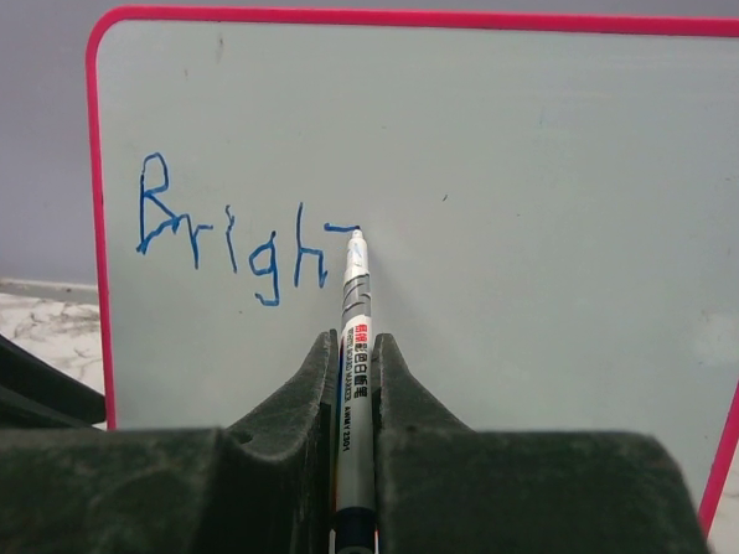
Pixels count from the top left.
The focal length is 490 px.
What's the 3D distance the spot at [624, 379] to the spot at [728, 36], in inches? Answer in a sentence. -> The segment joining the spot at [624, 379] and the spot at [728, 36] has a length of 4.9 inches.
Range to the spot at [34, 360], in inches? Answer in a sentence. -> The camera sees the spot at [34, 360] at a depth of 10.2 inches.
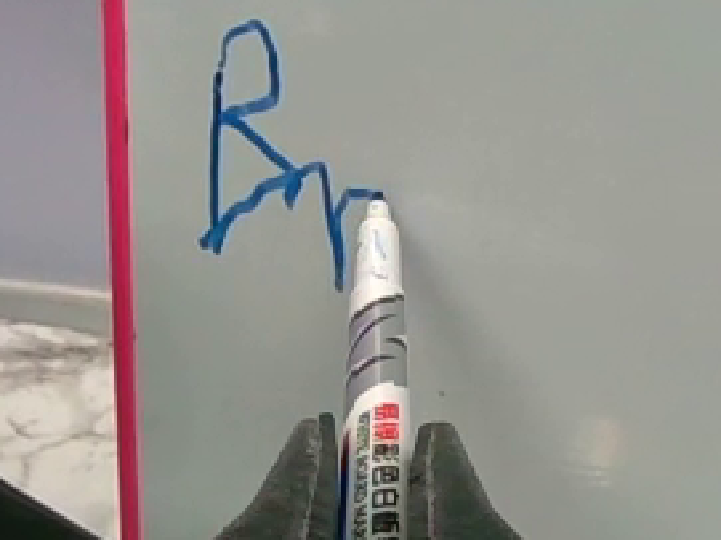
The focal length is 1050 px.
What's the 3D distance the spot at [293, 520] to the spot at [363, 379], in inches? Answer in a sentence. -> The segment joining the spot at [293, 520] and the spot at [363, 379] has a length of 2.0 inches.
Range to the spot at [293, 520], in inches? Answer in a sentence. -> The camera sees the spot at [293, 520] at a depth of 4.3 inches.
